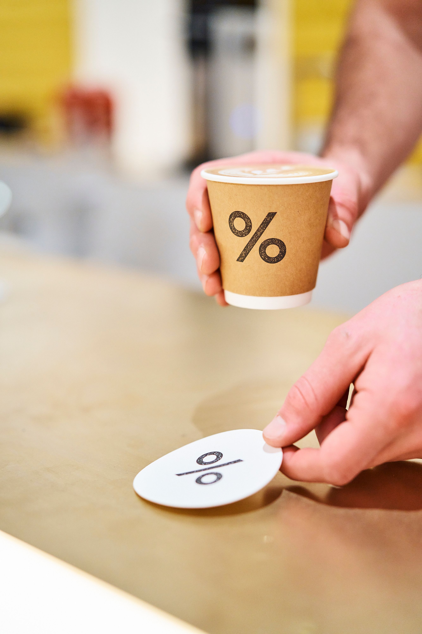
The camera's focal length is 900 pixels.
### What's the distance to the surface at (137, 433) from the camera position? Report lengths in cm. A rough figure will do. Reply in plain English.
Estimated at 57 centimeters.

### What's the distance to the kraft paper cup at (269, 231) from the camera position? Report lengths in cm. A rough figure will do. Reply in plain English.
Estimated at 55 centimeters.

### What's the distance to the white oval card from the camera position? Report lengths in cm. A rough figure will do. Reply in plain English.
Estimated at 50 centimeters.

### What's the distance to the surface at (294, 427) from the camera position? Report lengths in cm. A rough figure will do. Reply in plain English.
Estimated at 50 centimeters.

